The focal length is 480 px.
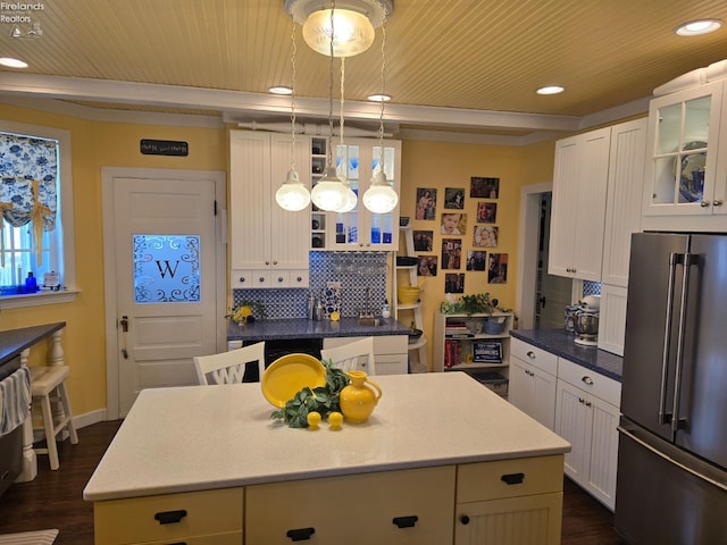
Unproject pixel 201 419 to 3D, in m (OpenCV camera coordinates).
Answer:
(-0.69, 0.63, 2.08)

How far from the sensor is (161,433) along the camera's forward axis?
1938 millimetres

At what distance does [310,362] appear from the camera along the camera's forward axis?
7.47 feet

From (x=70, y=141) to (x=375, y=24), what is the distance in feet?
9.62

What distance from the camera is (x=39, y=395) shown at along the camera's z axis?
3268mm

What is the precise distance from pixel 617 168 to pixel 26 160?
13.8ft

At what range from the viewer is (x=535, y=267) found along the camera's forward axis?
487cm

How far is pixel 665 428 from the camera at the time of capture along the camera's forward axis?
230 cm

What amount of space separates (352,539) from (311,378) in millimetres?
725

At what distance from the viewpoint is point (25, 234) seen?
12.1 feet

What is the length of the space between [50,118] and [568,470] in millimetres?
4554

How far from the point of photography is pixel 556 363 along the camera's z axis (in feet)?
10.8

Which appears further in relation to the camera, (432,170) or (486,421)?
(432,170)

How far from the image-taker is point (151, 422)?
6.68 ft

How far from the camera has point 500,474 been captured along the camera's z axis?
73.0 inches

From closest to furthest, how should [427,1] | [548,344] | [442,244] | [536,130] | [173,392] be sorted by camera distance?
[427,1]
[173,392]
[548,344]
[536,130]
[442,244]

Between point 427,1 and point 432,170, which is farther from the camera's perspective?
point 432,170

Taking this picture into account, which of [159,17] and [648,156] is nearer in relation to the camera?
[159,17]

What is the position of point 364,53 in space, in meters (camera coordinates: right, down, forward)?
(0.00, -1.18, 2.62)

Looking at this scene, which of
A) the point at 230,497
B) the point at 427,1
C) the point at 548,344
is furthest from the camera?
the point at 548,344

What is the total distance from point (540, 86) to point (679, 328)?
1.77m

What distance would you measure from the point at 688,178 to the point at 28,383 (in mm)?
4012

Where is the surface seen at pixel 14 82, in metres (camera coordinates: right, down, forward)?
(-2.21, -1.21, 3.07)
